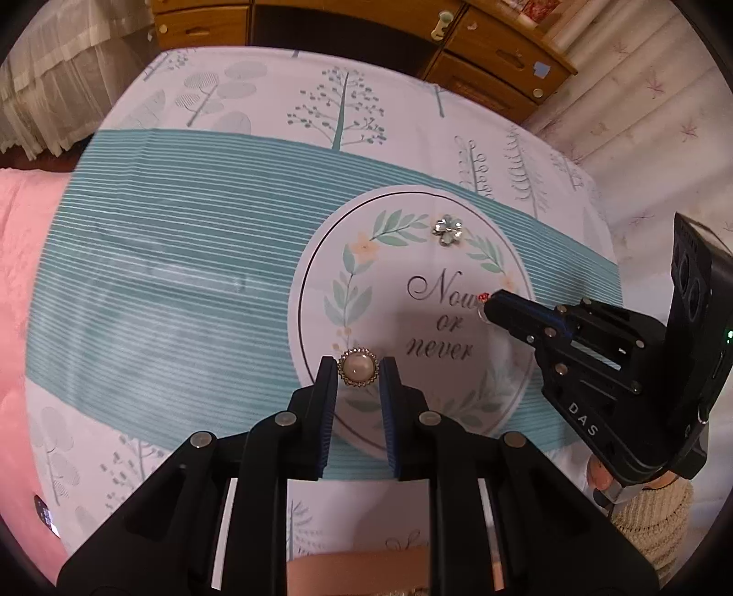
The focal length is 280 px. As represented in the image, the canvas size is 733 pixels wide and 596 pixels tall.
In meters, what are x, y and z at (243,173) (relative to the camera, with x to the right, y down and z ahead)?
(-0.084, -0.083, 0.179)

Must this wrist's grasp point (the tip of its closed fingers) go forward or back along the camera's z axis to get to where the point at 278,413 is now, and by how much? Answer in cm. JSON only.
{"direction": "back", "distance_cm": 5.0}

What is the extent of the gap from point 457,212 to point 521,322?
0.110 meters

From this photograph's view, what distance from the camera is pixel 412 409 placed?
0.087 meters

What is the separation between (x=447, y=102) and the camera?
258 millimetres

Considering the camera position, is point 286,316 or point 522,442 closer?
point 522,442

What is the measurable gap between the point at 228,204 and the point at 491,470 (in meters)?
0.201

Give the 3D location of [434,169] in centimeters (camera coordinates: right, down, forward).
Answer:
(6.5, -10.2, 22.3)

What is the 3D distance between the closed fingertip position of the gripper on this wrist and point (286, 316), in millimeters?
59

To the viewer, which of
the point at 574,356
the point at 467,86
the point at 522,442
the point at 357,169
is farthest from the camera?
the point at 467,86

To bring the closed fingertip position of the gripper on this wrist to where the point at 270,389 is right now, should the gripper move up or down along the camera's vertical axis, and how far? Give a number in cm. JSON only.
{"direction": "down", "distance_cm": 2.5}

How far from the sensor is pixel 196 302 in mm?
153

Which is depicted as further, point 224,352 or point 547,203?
point 547,203

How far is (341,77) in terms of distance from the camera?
8.95 inches

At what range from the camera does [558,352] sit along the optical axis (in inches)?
4.56

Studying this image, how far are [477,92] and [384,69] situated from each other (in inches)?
22.41

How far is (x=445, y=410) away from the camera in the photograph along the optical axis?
6.97 inches

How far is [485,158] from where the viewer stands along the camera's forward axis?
0.816ft

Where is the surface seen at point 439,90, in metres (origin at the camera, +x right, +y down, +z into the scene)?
(0.094, -0.232, 0.262)

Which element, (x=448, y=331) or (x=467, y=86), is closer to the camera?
(x=448, y=331)

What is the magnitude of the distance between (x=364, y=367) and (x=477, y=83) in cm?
81.9

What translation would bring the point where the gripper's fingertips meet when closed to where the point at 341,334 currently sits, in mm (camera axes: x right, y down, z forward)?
(-11, -6, 41)

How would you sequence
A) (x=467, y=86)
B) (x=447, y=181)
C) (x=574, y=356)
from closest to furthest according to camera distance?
(x=574, y=356), (x=447, y=181), (x=467, y=86)

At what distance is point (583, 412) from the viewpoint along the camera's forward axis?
85 mm

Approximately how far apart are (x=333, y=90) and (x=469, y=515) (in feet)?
0.989

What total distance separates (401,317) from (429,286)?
31 millimetres

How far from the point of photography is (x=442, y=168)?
0.226m
